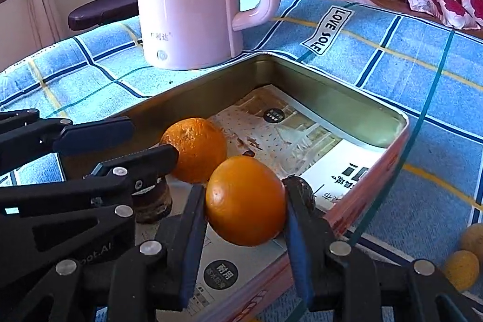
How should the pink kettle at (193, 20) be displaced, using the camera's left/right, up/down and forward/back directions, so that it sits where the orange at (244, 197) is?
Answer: 5.8cm right, then 14.4cm down, then 21.4cm back.
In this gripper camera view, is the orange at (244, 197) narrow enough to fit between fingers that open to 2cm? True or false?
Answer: False.
